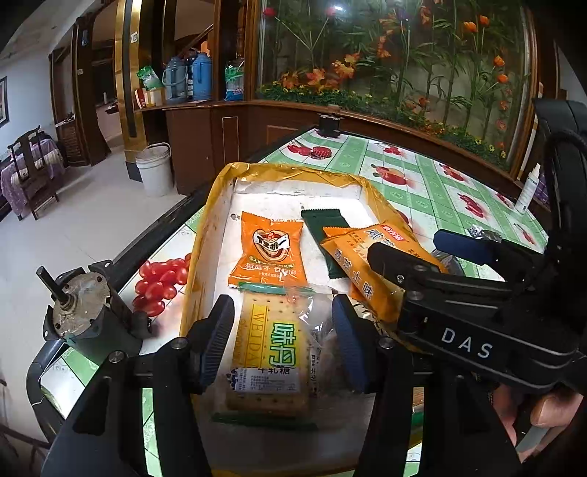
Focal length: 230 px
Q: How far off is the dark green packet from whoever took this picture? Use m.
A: 0.252 m
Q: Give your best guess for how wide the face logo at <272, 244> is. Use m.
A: 0.031 m
